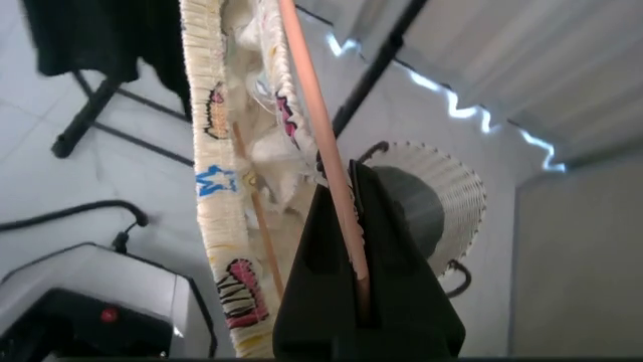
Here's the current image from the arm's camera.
camera range to the point at <153, 268>	2.5 feet.
the point at <530, 137> / the point at <489, 115> distance	0.8 feet.
the point at <106, 154> camera range	3.4 feet.
the point at <489, 115> observed depth	4.9 feet.
more remote of the point at <530, 137> and the point at <493, 346>	The point at <530, 137>.
the point at <438, 98> range from camera	4.9 feet.
the point at <610, 111> depth (from camera)	4.2 feet.
distance the point at <153, 268> to the point at <438, 98>	4.4 feet.
